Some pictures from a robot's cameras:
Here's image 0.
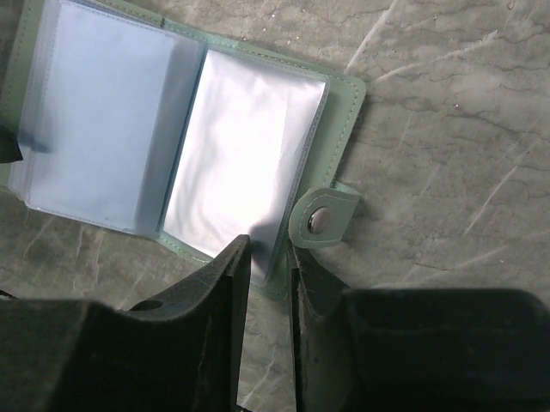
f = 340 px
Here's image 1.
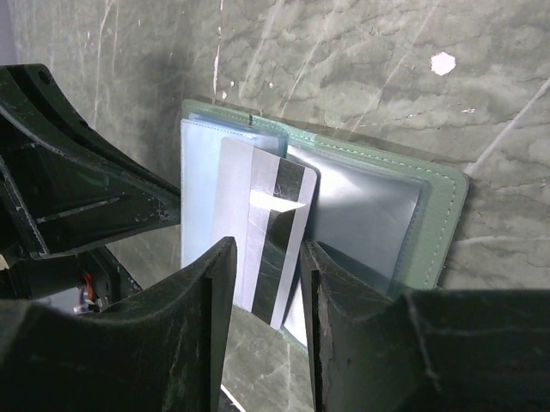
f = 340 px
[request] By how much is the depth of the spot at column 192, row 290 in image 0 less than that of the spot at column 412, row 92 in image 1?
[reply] 2 centimeters.
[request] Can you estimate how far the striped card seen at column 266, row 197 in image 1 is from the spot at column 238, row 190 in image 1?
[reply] 2 centimeters.
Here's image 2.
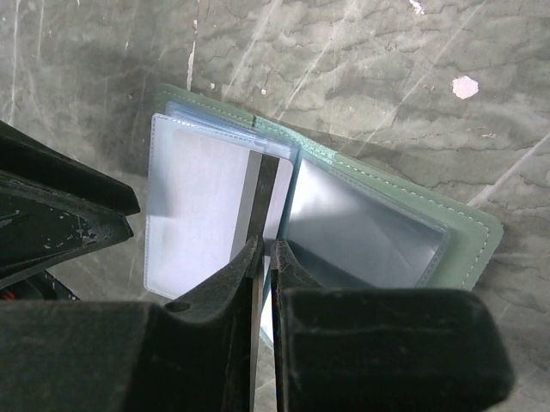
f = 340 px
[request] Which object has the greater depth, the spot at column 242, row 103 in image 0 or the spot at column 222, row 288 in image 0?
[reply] The spot at column 242, row 103 in image 0.
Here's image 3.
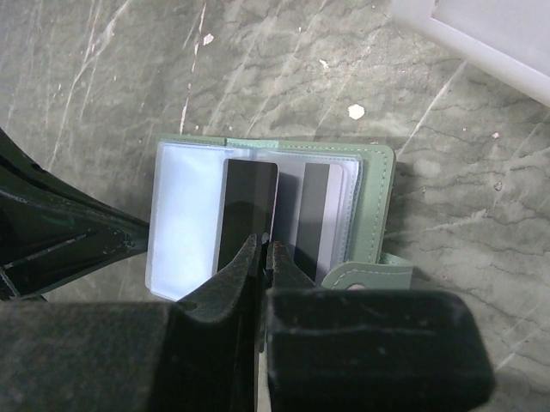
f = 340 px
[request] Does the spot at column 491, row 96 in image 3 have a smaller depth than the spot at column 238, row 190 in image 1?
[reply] Yes.
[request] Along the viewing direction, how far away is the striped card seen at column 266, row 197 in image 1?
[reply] 15 centimeters.
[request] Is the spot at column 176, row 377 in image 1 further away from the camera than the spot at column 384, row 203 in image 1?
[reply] No.
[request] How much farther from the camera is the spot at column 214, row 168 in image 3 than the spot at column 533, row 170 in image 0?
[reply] 6 centimeters.
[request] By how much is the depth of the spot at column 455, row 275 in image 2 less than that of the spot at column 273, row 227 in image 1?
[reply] 4 centimeters.
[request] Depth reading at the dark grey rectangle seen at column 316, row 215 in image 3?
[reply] 14 centimeters.
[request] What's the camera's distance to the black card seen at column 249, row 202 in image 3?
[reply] 16 centimeters.
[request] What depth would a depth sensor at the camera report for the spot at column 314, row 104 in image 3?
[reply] 16 centimeters.
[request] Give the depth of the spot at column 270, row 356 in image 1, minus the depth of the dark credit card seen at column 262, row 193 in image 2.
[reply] 5 centimeters.
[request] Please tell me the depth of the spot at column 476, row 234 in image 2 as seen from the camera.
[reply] 11 centimeters.
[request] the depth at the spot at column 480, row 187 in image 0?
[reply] 13 centimeters.
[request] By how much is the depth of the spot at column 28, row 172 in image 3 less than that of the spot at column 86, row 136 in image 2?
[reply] 3 centimeters.
